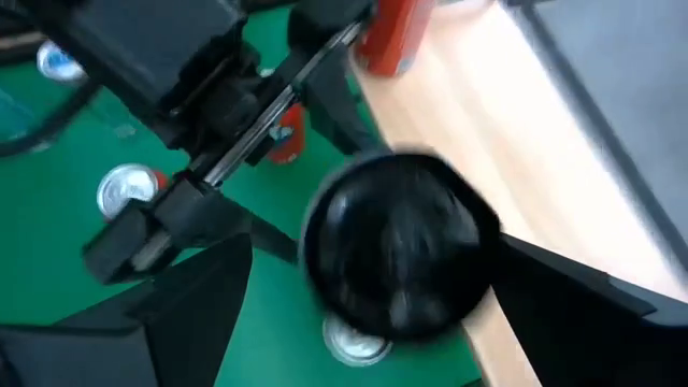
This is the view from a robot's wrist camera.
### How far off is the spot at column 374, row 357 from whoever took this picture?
Looks like 29.9 cm.

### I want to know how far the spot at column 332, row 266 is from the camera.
It's roughly 9.3 cm from the lens.

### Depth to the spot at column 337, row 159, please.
Depth: 48.5 cm.

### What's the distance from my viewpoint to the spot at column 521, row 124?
35.1 cm.

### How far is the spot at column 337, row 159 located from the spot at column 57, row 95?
Around 41.0 cm.

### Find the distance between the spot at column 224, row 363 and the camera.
Somewhere near 39.4 cm.

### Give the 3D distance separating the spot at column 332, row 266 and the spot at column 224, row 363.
approx 37.3 cm

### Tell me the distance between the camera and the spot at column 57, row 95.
The camera is 49.2 cm from the spot at column 57, row 95.

